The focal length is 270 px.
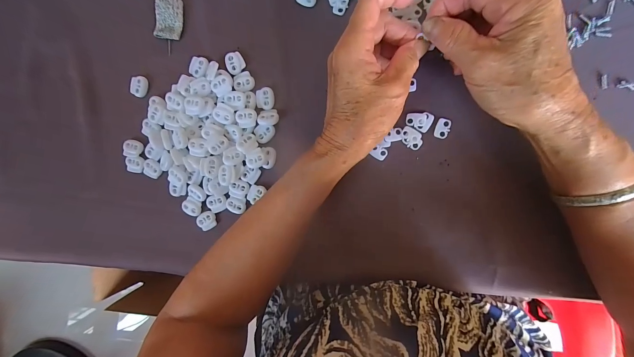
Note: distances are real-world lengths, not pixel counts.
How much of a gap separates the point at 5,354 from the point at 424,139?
67.38 inches

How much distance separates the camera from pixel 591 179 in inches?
7.34

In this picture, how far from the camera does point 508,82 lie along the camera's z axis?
0.586 feet

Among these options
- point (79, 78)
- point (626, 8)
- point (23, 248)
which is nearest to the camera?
point (626, 8)

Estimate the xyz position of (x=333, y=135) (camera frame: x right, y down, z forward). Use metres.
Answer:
(0.013, -0.035, 0.216)

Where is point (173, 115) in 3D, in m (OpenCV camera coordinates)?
(-0.152, -0.067, 0.283)

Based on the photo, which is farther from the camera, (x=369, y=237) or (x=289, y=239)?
(x=369, y=237)

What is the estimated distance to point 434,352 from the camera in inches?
7.54

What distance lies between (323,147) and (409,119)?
0.321ft

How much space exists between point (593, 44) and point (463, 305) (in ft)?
0.844

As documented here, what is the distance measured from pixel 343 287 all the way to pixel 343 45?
0.236 m

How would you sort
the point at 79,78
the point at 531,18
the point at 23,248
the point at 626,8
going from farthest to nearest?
the point at 23,248
the point at 79,78
the point at 626,8
the point at 531,18

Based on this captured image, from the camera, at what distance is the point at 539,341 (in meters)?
0.297

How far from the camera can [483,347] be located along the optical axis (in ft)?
0.687

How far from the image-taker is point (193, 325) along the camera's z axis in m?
0.224

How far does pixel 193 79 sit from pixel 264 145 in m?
0.102

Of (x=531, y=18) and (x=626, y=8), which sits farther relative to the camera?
(x=626, y=8)

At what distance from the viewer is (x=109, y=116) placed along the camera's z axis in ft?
1.064

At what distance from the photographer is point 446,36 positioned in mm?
199

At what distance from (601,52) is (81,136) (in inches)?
21.33

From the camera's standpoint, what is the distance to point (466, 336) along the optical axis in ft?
0.694

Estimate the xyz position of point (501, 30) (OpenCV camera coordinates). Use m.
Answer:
(0.125, -0.100, 0.180)

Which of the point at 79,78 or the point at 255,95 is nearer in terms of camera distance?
the point at 255,95
